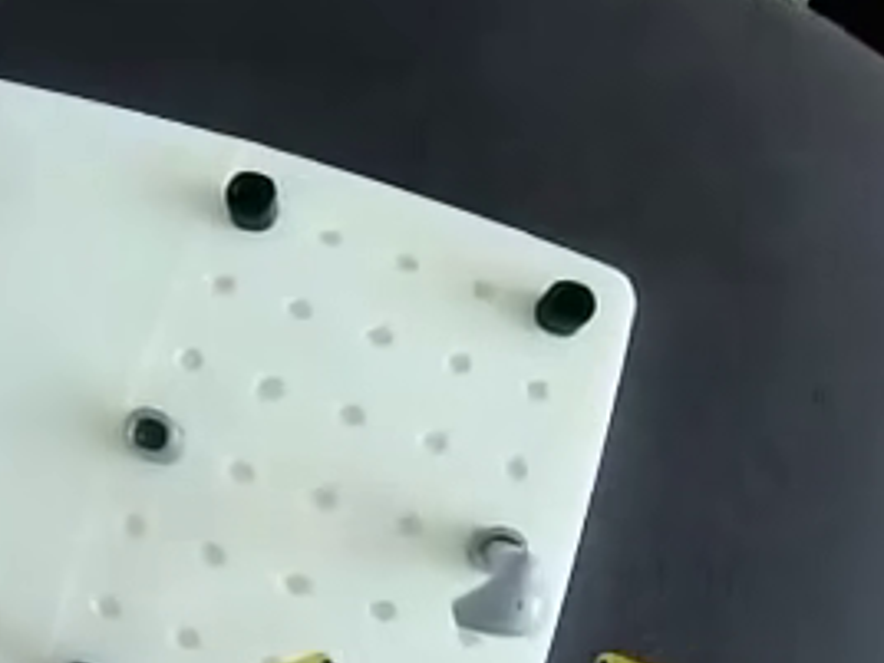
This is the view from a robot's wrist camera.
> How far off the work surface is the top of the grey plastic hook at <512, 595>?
Roughly 4.1 centimetres
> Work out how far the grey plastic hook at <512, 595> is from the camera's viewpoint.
Roughly 12.4 centimetres
